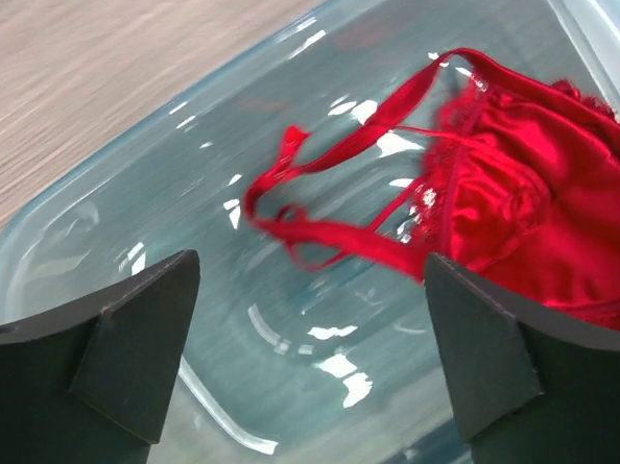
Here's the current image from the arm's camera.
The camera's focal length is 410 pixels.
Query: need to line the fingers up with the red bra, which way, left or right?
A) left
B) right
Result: B)
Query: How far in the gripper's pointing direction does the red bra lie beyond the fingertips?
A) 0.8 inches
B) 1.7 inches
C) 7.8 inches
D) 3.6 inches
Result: D)
